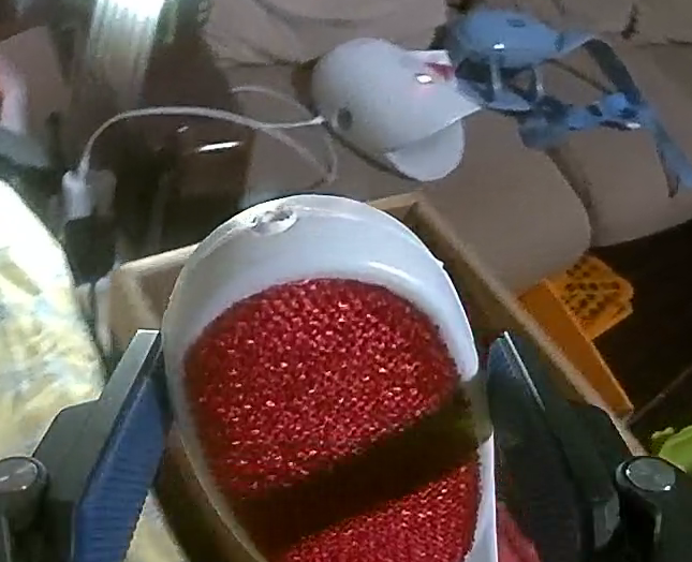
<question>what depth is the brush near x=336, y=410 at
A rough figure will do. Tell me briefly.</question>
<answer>About 0.11 m.</answer>
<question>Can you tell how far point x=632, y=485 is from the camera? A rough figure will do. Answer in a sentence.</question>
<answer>It's roughly 0.08 m from the lens.</answer>
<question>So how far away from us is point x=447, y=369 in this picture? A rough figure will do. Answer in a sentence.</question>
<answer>It's roughly 0.11 m from the lens.</answer>
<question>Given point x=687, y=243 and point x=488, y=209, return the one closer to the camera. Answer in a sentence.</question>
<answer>Point x=488, y=209 sits closer.</answer>
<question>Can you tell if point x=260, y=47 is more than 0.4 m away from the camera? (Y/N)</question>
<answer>Y</answer>
